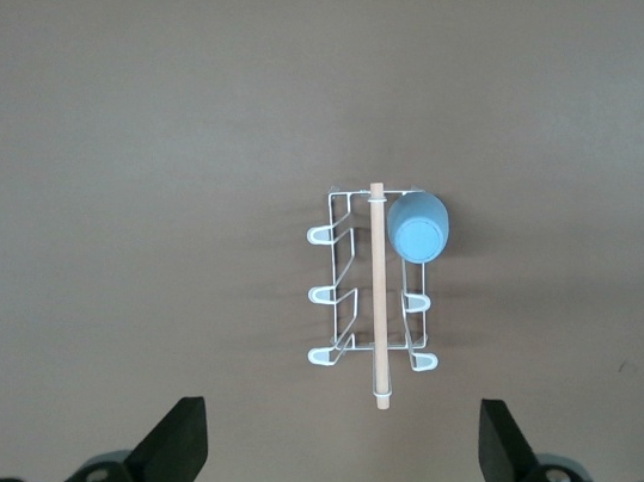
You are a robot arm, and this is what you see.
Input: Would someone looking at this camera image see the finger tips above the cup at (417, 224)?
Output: No.
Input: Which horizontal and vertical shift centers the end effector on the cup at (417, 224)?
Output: That's 0.06 meters right and 0.06 meters up.
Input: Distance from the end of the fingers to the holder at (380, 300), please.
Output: 0.33 meters in a straight line.
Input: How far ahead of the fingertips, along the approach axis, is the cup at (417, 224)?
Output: About 0.34 meters, forward only.
